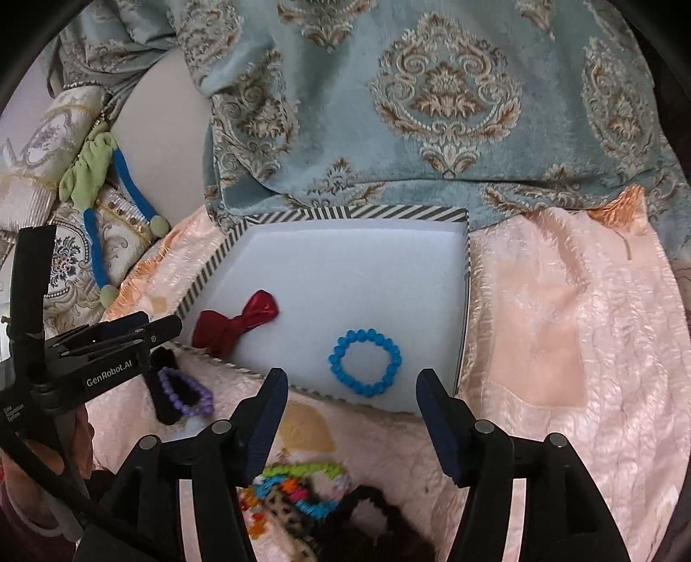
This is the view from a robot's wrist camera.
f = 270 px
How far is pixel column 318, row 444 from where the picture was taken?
0.195 meters
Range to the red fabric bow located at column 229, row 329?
0.266 meters
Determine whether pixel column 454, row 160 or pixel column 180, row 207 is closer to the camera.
pixel column 454, row 160
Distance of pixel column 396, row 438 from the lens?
0.181 meters
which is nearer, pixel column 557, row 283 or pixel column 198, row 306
pixel column 557, row 283
